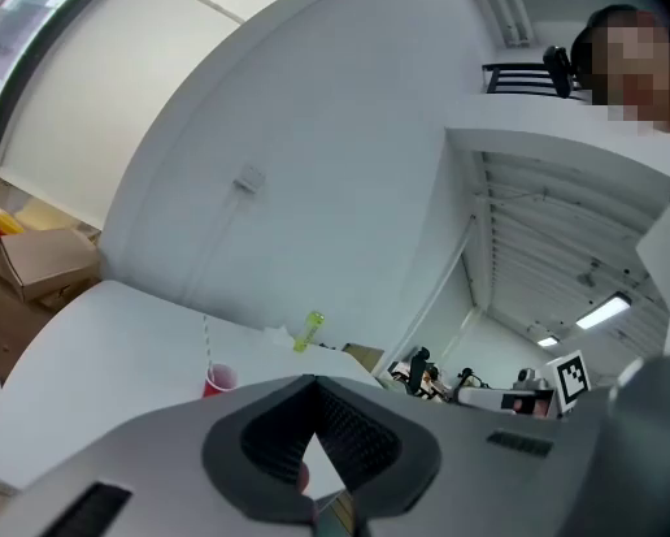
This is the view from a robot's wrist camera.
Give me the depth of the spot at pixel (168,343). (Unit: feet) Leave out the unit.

1.2

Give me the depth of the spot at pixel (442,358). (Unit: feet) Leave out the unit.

15.8

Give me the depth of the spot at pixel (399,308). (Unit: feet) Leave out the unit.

5.3

